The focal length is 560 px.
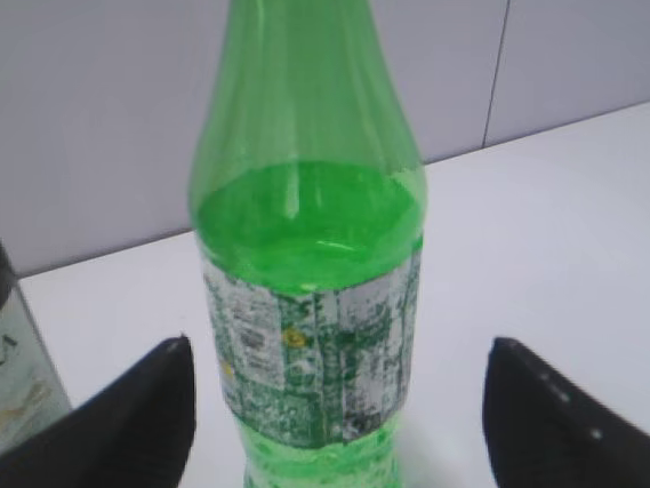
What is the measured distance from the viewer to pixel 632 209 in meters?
0.441

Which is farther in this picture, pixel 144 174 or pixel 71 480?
pixel 144 174

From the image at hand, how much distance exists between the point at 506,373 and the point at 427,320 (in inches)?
8.76

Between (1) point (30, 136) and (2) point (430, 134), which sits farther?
(2) point (430, 134)

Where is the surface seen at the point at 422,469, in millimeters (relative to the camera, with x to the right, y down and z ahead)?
(43, 99, 250)

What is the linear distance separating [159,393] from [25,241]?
1.088 ft

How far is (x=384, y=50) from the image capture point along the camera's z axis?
41.2 centimetres

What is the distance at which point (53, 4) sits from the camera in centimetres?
31.5

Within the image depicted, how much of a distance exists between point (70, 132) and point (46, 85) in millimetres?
33

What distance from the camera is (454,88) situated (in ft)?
1.528

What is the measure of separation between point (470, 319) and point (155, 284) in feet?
0.631

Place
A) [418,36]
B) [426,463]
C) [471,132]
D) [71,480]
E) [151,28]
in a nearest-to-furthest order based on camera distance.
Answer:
[71,480] → [426,463] → [151,28] → [418,36] → [471,132]

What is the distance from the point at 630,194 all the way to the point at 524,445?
425mm

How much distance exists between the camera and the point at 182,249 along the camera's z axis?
1.249 ft

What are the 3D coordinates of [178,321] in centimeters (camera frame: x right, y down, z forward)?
(-8.4, 4.5, 32.6)

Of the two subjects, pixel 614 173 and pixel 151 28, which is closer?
pixel 151 28

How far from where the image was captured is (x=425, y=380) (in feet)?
0.952

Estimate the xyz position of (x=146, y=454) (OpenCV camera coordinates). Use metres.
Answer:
(-0.030, 0.035, 0.095)

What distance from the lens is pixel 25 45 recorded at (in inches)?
12.66

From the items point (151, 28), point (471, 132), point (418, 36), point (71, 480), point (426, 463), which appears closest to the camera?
point (71, 480)

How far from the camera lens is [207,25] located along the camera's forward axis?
1.192 ft

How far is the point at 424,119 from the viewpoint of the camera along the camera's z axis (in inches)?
18.48

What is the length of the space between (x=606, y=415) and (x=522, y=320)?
25.9cm
